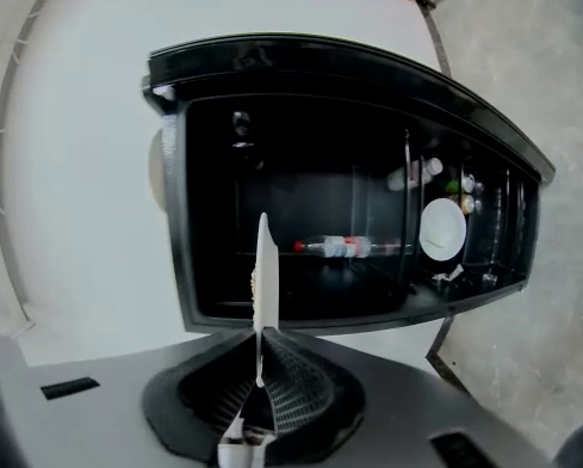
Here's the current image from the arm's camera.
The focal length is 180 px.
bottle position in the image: (343, 246)
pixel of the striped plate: not visible
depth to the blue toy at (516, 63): can't see any blue toy
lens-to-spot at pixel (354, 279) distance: 415 millimetres
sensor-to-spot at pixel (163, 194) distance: 202 millimetres
